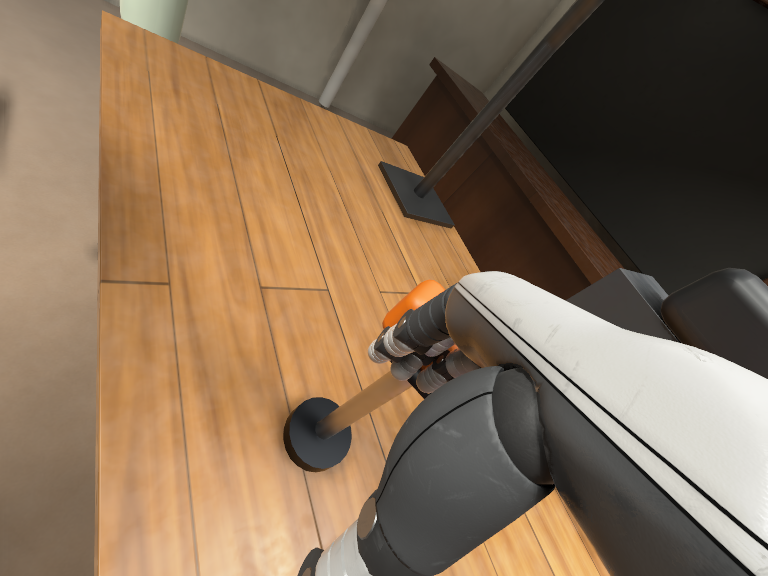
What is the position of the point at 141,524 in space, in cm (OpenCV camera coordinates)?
(-24.9, 24.3, 35.6)

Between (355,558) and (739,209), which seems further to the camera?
(739,209)

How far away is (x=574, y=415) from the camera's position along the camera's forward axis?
0.079 m

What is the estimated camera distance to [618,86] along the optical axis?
245.1 centimetres

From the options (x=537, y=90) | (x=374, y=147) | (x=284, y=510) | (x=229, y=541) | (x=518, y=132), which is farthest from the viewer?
(x=518, y=132)

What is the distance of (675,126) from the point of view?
2209 mm

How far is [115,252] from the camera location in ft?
1.634

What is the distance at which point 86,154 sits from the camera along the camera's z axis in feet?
4.638

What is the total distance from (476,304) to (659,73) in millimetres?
3120

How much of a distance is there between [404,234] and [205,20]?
2423 mm

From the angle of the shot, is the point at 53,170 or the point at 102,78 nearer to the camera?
the point at 102,78

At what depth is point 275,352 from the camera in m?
0.556

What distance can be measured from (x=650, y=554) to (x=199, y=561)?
458mm

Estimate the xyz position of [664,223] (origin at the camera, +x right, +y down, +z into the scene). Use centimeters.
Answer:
(180.5, -41.5, 223.2)

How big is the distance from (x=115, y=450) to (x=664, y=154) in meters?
3.002

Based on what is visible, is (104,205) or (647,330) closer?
(104,205)

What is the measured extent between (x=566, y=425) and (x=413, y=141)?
283.0cm

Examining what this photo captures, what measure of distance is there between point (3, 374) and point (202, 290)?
830mm

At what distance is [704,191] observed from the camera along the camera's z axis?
2095 mm

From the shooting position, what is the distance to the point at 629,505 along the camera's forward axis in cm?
6.4

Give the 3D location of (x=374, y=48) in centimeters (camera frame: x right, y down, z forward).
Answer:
(-7.8, -196.7, 284.9)

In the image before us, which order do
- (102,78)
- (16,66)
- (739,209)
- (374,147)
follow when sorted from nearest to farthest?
(102,78) < (374,147) < (16,66) < (739,209)

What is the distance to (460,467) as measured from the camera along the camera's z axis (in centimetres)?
9.5
